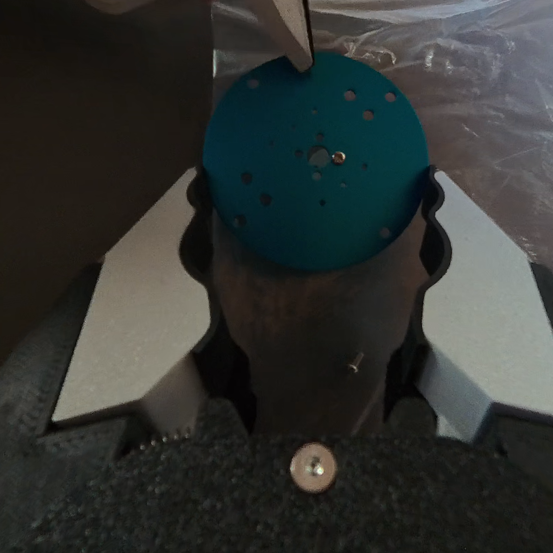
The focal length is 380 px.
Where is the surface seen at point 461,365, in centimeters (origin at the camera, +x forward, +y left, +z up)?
(6.6, -3.3, -1.5)

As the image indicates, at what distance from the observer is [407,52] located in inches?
6.00

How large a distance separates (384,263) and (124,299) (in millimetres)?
99

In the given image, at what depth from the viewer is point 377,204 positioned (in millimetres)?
128

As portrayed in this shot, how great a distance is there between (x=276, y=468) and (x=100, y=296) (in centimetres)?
5.3

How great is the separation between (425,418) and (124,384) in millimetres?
50

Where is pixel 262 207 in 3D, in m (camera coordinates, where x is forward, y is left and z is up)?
(0.130, 0.004, 0.025)

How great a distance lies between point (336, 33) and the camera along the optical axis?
152 millimetres

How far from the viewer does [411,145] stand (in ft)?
0.413

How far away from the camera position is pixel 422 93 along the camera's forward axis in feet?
0.497

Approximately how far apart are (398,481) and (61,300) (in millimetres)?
73

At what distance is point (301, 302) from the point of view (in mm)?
149

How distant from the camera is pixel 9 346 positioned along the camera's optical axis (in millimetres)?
149

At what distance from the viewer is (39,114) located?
152 mm

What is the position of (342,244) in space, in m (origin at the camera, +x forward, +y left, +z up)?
(0.129, -0.024, 0.012)

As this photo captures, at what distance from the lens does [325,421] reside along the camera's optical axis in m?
0.147
